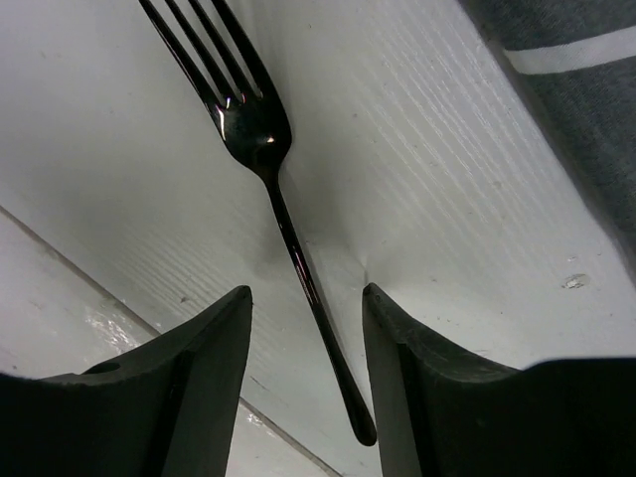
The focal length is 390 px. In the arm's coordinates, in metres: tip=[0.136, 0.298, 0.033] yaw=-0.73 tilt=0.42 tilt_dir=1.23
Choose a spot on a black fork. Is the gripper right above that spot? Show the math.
Black fork: at (261, 129)
Spot straight below the gripper: (310, 280)
Offset right in the picture ≈ -0.013 m
Offset up in the picture ≈ 0.060 m
Picture right, in the arm's axes = (cos(yaw), sin(yaw)) = (cos(-0.73), sin(-0.73)) = (0.745, -0.667)
Picture up, in the arm's axes = (-sin(yaw), cos(yaw)) = (0.667, 0.745)
Move = offset right * picture right + offset up * picture up = -0.013 * (0.745, -0.667) + 0.060 * (0.667, 0.745) = (0.030, 0.053) m
Target = tip + move = (0.136, 0.298) + (0.030, 0.053) = (0.166, 0.351) m
Distance to move = sqrt(0.030^2 + 0.053^2) = 0.061 m
Lined up (within 0.02 m)? 0.061 >= 0.02, so no
